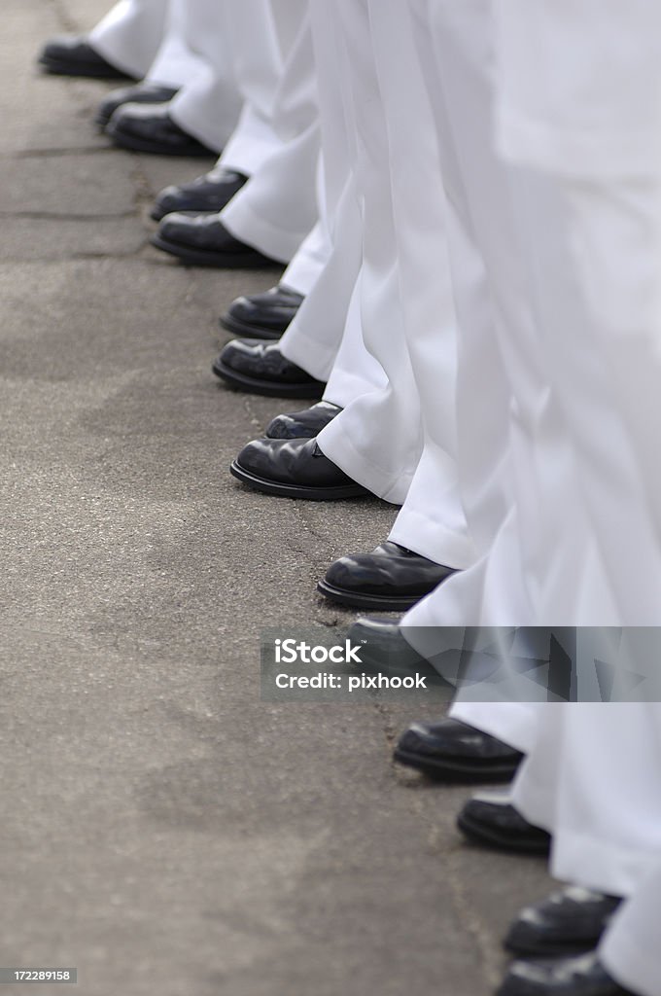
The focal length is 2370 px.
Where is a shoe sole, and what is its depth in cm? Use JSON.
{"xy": [295, 487], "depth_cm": 290.3}
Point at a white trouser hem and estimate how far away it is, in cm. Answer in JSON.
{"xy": [363, 465], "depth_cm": 284.3}
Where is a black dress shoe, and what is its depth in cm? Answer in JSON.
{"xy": [382, 579], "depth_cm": 259.4}
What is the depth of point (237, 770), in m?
2.33
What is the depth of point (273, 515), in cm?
285.9
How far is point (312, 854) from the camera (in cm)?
221.9
